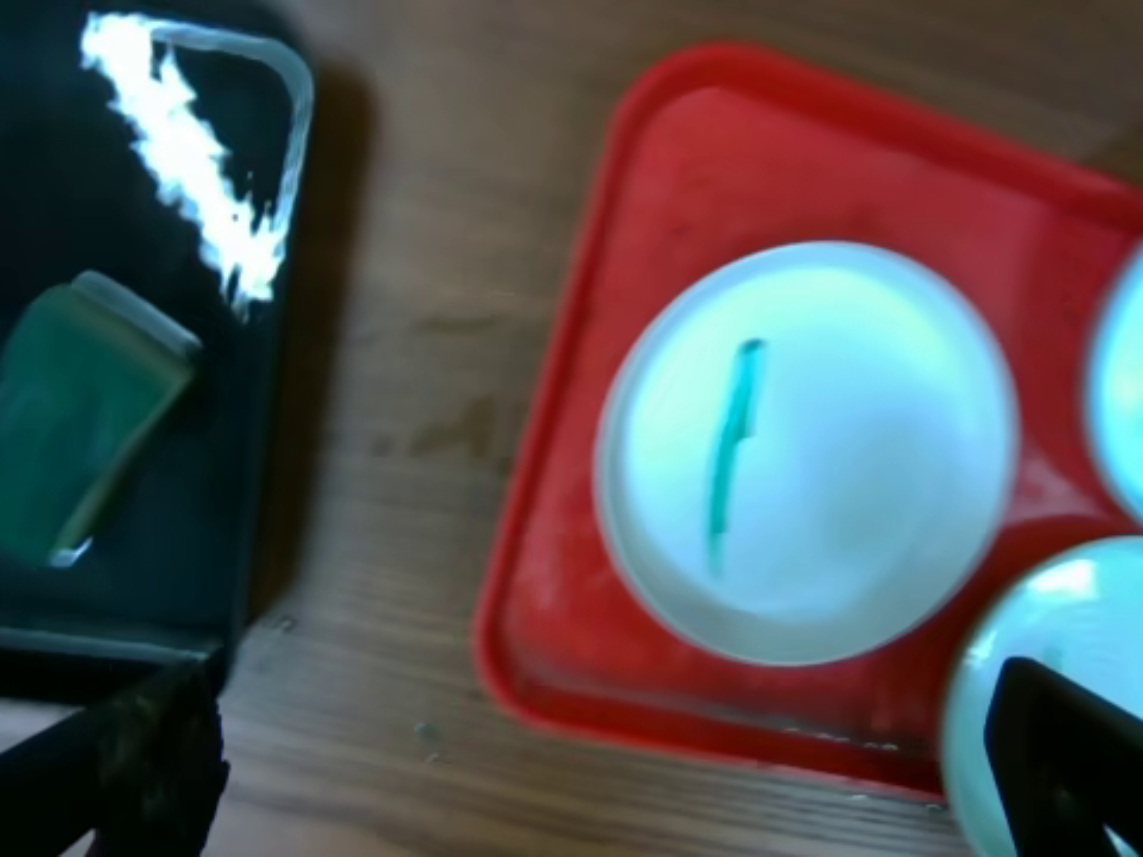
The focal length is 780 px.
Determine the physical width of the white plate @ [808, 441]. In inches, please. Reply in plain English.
The physical width of the white plate @ [808, 441] comes out to 7.4 inches.
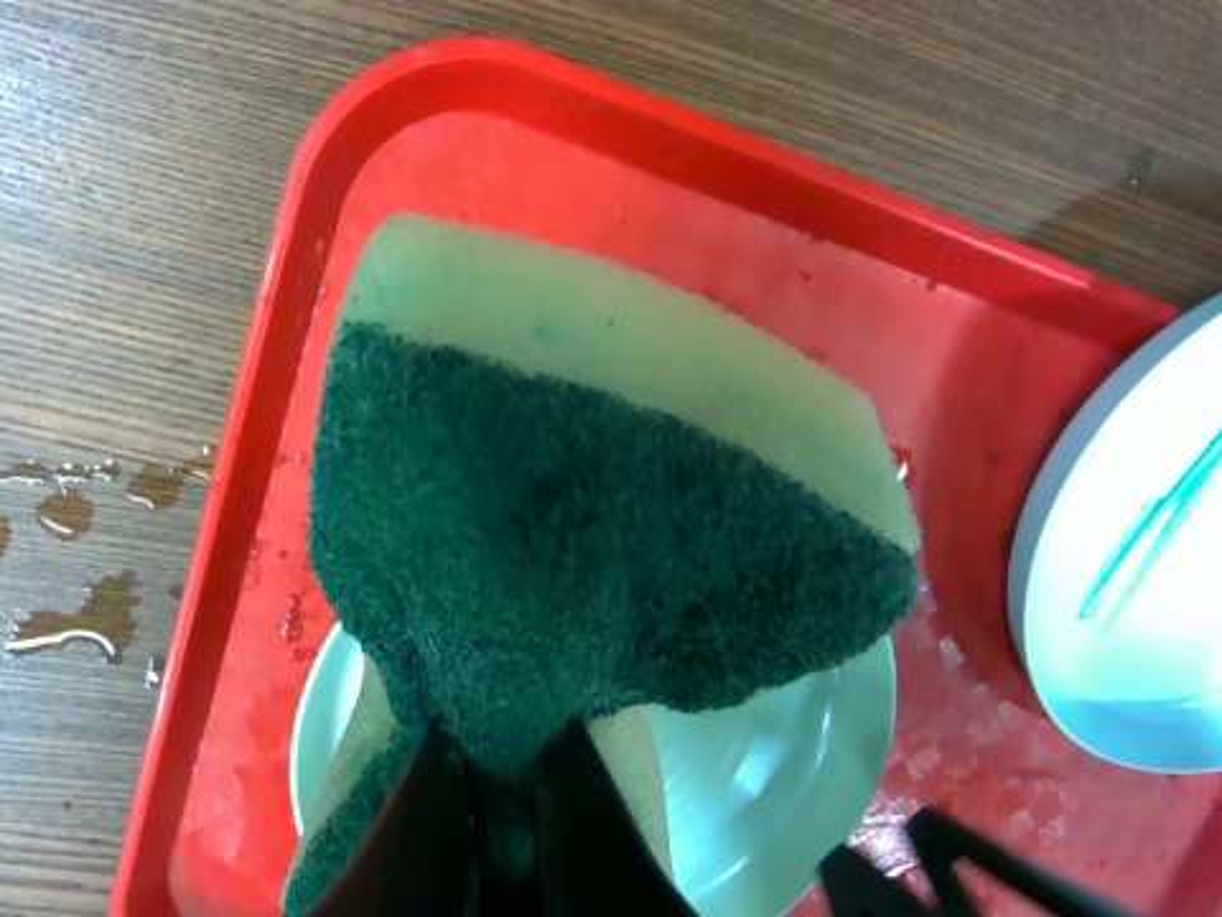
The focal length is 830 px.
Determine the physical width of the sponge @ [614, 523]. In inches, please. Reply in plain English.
The physical width of the sponge @ [614, 523] comes out to 2.5 inches.
